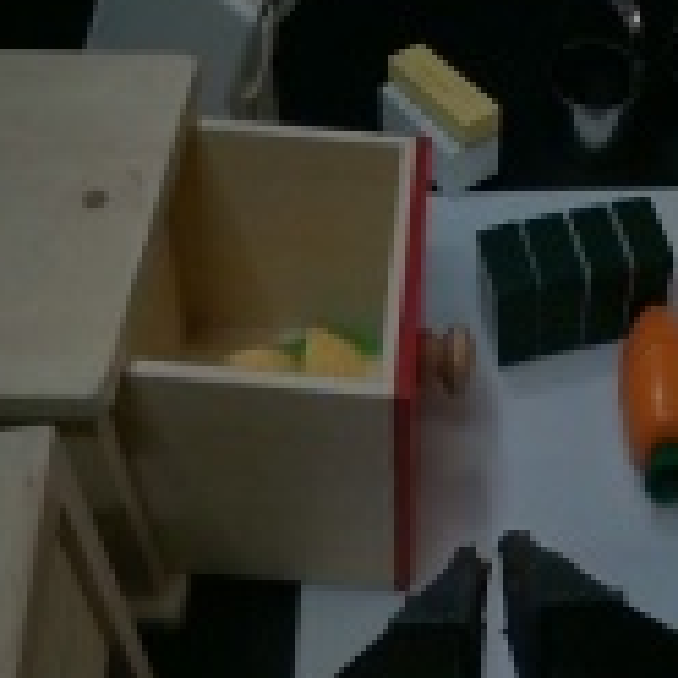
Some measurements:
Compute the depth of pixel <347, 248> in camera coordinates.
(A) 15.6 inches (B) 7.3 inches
A
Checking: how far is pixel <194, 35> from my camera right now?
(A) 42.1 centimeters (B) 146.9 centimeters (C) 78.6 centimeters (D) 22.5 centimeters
A
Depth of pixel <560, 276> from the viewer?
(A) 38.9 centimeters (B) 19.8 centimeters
A
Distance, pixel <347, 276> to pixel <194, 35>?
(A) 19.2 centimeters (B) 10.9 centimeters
B
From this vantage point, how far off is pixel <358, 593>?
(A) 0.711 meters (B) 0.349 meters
B
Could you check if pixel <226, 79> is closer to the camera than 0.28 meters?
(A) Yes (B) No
B
